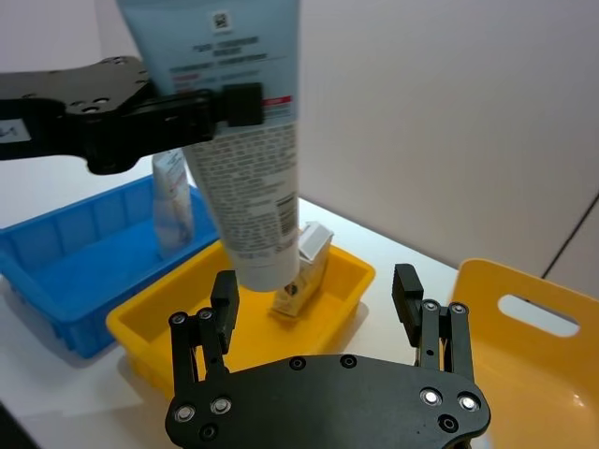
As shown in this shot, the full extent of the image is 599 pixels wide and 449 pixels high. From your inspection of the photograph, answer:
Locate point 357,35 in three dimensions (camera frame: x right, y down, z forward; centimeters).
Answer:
(7.7, -26.1, 50.4)

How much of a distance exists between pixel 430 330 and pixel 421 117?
1.410 feet

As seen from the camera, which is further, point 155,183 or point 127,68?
point 155,183

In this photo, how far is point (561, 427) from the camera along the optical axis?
38.3 centimetres

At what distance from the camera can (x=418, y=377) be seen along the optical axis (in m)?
0.110

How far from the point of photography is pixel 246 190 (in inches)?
7.50

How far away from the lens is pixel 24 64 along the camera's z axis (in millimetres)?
686

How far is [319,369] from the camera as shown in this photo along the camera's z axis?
11.3cm

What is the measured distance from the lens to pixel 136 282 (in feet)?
1.256

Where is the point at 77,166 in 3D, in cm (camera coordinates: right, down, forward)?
(-39.9, -10.2, 64.9)

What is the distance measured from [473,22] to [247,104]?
388 millimetres

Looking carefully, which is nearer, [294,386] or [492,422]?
[294,386]

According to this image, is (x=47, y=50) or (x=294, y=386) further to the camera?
(x=47, y=50)

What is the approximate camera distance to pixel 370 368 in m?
0.113

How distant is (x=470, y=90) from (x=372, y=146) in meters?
0.163

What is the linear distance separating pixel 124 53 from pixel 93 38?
3.11 inches

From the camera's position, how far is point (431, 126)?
1.675 feet

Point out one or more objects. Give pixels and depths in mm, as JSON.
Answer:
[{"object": "tube", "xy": [252, 159], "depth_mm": 182}]
